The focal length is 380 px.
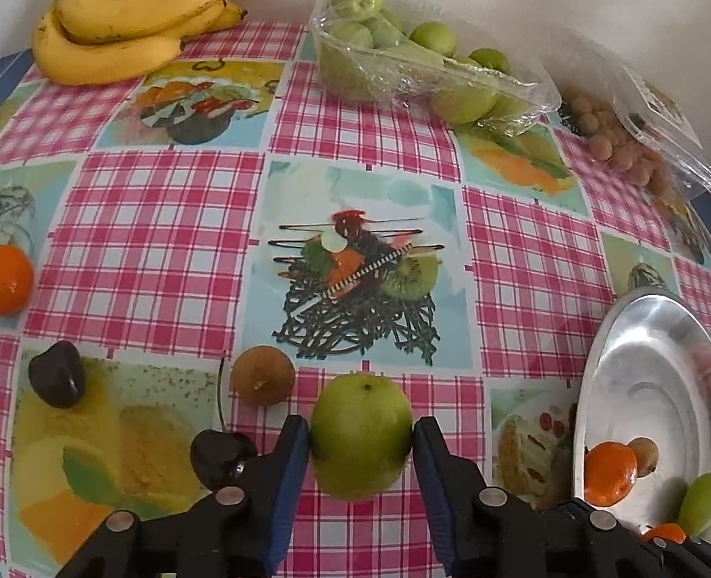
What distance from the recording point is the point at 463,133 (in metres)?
0.266

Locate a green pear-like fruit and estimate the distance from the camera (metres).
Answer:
[359,435], 0.106 metres

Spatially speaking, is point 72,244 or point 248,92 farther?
point 248,92

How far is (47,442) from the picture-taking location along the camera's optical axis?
0.410ft

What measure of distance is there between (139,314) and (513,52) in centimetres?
36.6

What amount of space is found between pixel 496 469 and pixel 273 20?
42.0 cm

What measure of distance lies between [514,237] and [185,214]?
0.201 meters

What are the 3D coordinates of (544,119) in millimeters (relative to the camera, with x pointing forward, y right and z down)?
(319, 190, -177)

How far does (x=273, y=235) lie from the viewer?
19.5 centimetres

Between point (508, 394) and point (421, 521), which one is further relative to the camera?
point (508, 394)

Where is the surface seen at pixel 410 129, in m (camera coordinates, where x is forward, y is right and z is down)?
(0.252, 0.040, -0.116)

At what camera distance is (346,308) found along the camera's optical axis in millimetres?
186

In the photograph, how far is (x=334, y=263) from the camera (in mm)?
196

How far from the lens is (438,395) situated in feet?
0.576

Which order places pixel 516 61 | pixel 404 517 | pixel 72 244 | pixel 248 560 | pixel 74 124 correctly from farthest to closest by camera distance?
pixel 516 61 → pixel 74 124 → pixel 72 244 → pixel 404 517 → pixel 248 560

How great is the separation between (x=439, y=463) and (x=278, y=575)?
0.104 metres

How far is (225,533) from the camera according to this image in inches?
2.43

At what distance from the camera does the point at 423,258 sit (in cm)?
20.7

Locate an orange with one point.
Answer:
(4, 279)

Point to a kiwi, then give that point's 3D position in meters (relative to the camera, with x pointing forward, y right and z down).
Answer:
[263,375], at (0.143, -0.037, 0.034)
